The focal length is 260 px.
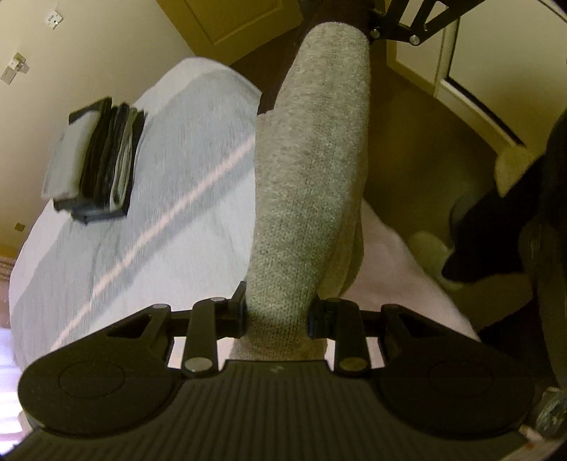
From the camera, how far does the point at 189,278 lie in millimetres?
483

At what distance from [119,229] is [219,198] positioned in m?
0.29

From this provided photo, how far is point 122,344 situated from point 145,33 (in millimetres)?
1663

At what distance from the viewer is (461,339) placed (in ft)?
0.21

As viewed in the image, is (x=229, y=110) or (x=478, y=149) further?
(x=478, y=149)

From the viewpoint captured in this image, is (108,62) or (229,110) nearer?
(229,110)

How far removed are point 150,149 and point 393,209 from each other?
91.7 cm

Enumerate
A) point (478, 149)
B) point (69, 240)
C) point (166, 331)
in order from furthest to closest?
point (478, 149), point (69, 240), point (166, 331)

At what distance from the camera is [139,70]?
1.22 m

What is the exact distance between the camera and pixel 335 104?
0.11 m

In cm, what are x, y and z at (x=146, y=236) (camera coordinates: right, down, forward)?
(-29.6, 0.7, 54.6)

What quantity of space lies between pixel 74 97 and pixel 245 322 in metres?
1.75

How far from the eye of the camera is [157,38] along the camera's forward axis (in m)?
1.10

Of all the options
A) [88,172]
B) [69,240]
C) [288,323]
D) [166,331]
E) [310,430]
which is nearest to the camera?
[310,430]

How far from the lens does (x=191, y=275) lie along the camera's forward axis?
482 mm

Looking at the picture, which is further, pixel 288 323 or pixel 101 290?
pixel 101 290

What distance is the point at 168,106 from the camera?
0.64m

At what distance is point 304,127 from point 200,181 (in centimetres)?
46.3

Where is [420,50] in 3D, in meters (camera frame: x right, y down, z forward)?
(0.652, -0.838, 0.870)

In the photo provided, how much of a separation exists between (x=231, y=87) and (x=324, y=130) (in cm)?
57.9

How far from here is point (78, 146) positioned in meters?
0.48

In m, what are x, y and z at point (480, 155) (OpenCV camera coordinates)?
(0.937, -0.365, 0.933)

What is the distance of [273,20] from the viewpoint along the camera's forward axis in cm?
128.7
